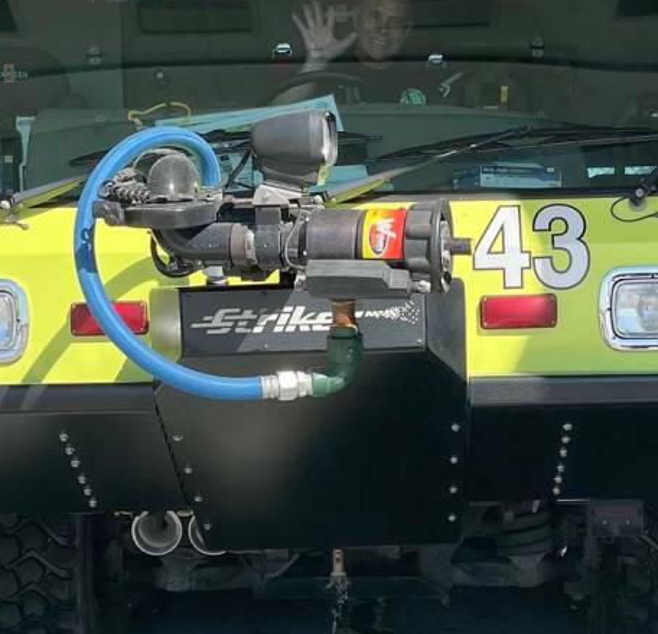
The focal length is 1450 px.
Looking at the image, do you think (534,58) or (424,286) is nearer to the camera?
(424,286)

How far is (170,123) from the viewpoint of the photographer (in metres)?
3.95

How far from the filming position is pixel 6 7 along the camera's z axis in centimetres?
399

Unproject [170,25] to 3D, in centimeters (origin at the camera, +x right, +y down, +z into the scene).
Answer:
(-44, -80, 398)

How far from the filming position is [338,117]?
3924mm

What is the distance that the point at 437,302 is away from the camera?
3.50 meters

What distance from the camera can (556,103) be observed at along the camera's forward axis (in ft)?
13.0

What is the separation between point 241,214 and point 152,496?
93 cm

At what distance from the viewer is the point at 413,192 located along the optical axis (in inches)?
151

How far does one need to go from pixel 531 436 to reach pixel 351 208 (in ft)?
2.78

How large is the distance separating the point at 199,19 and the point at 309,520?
1394 mm

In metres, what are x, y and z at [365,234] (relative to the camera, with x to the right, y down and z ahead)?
(0.08, -0.18, 3.12)

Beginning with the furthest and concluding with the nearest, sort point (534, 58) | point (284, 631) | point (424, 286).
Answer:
point (284, 631) → point (534, 58) → point (424, 286)

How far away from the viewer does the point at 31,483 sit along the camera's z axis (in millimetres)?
3805

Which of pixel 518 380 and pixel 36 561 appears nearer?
pixel 518 380

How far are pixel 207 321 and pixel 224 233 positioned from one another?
0.34 meters

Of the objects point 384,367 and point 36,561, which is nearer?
point 384,367

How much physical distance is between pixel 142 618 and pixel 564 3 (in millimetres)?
3269

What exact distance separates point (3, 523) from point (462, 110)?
1864mm

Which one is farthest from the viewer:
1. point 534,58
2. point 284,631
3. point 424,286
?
point 284,631

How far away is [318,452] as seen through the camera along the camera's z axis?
3.69m

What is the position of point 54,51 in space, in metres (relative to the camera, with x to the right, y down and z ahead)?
(-0.77, -0.74, 4.02)

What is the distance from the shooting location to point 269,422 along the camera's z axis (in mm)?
3630
